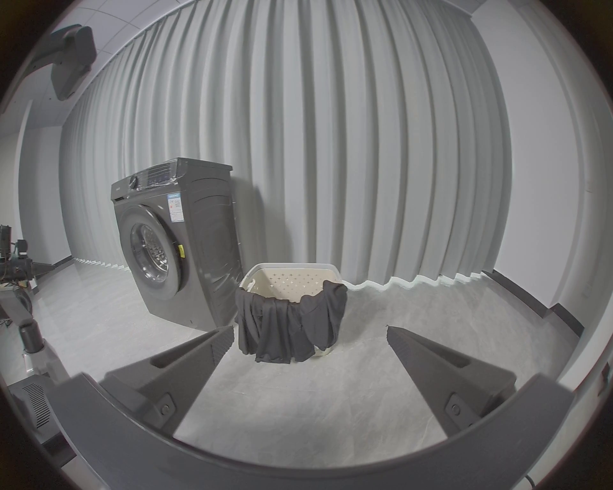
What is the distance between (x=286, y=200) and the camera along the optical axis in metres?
1.069

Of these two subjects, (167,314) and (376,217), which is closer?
(167,314)

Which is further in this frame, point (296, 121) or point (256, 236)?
point (256, 236)

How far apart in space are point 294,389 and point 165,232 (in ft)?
2.523

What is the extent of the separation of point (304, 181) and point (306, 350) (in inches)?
33.59

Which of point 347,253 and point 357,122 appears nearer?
point 357,122

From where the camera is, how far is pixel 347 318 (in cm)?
87.4

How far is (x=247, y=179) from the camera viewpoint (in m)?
1.000

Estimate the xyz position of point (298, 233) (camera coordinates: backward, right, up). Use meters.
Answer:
(-1.077, -0.058, 0.074)

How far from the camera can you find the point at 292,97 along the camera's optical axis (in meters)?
0.808

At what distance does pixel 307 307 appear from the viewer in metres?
0.507

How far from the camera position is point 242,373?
0.556 m

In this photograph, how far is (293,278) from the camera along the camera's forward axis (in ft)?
2.553

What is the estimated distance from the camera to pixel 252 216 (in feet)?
3.561

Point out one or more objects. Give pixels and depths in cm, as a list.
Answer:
- machine [176, 241]: 55.8 cm

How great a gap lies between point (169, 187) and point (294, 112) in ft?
2.649

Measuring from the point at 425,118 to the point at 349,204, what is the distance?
78.0 cm

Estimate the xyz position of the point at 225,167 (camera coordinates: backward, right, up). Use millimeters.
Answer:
(-768, -425, 407)
